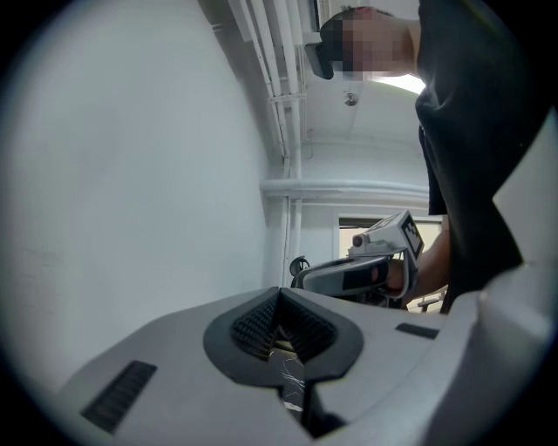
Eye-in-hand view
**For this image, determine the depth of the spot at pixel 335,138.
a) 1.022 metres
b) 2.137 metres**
b) 2.137 metres

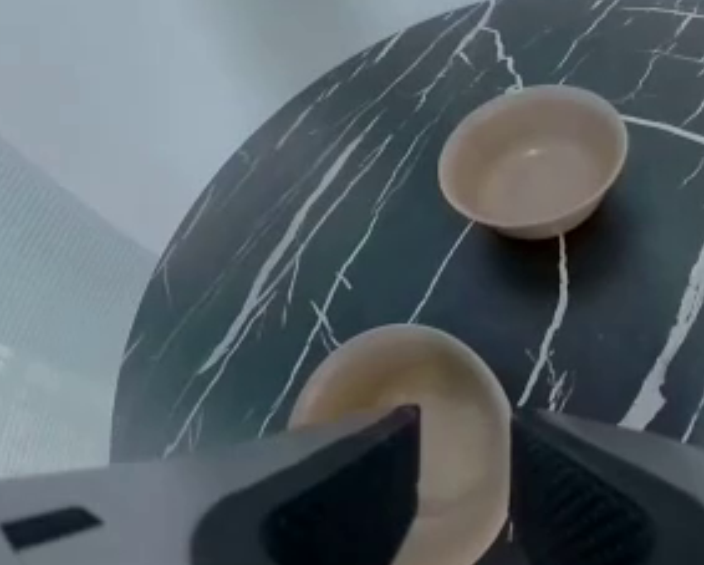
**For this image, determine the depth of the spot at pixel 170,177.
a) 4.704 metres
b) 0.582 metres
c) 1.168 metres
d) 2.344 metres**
c) 1.168 metres

